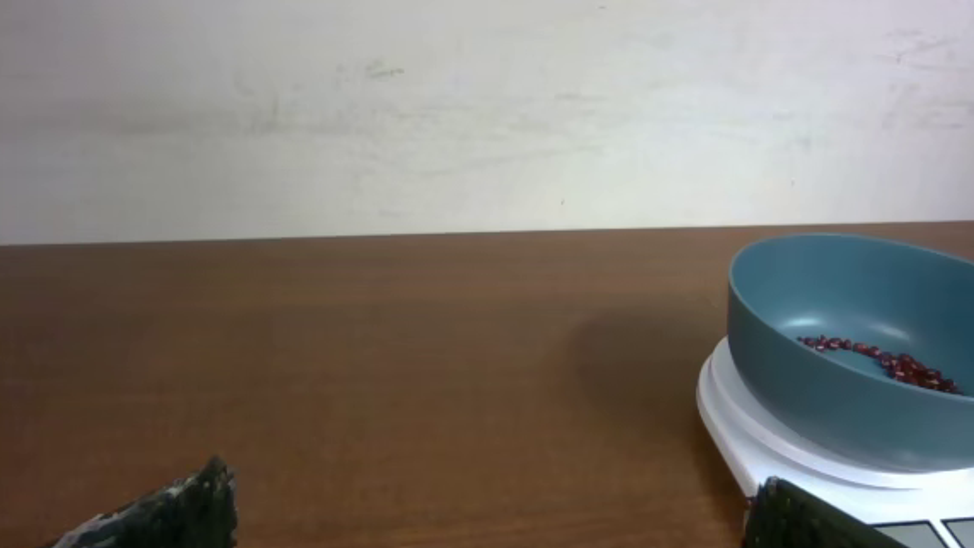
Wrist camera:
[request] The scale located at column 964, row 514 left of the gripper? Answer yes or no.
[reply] no
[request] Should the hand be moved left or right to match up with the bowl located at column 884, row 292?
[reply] right
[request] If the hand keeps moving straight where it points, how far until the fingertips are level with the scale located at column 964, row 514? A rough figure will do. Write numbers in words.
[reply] thirteen centimetres
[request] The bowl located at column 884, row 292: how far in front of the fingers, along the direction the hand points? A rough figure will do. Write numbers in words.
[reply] twenty-six centimetres
